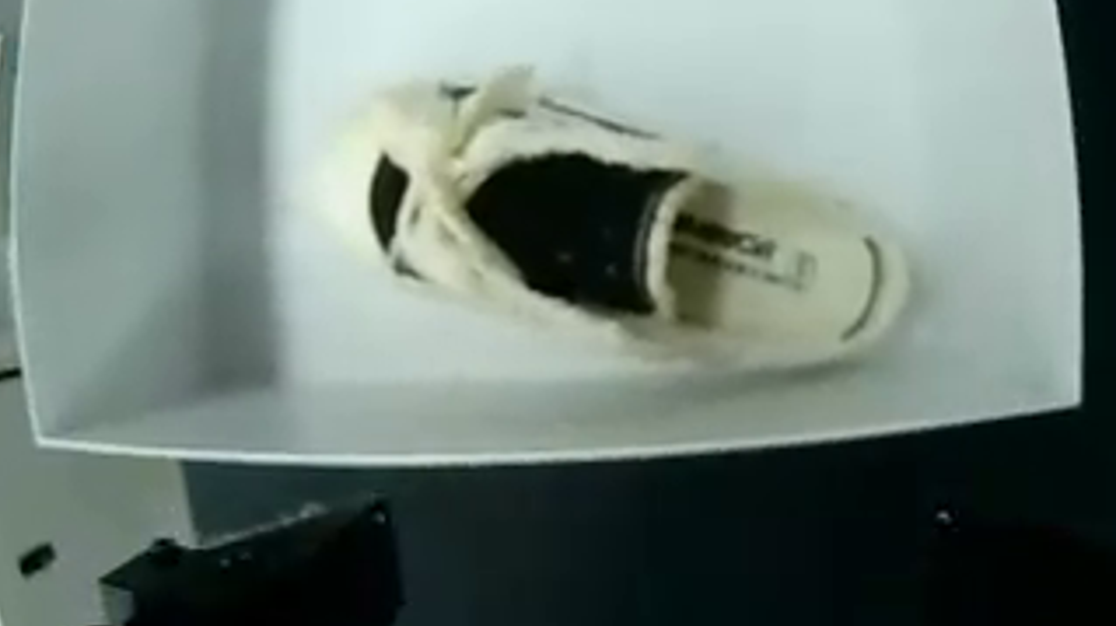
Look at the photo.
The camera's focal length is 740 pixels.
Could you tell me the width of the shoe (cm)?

Approximately 7.8 centimeters

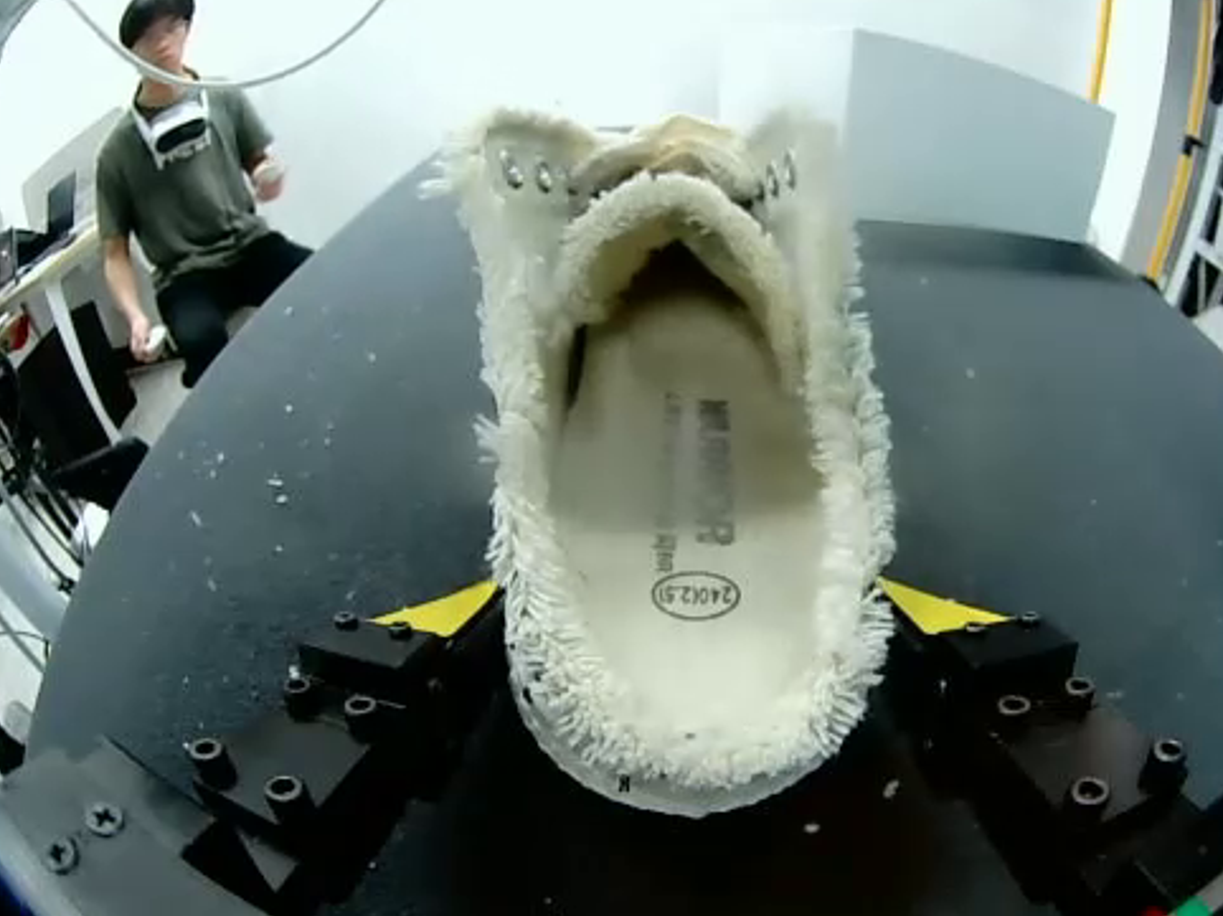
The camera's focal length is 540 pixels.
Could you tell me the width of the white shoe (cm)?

Approximately 7.0 centimeters

